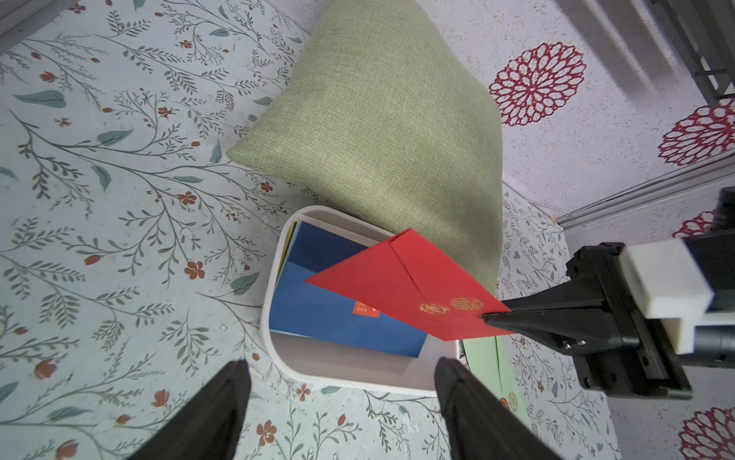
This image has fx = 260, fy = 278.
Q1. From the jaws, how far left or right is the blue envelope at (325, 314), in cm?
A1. 2.5 left

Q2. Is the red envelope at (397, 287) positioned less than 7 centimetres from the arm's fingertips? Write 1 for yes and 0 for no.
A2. 0

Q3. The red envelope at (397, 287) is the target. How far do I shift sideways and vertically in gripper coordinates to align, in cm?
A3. 3.6 right / 3.7 down

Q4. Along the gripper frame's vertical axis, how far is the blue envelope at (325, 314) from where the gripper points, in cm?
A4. 10.8 down

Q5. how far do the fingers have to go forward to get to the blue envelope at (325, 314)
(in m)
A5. 0.138

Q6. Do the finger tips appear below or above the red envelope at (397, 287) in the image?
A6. below

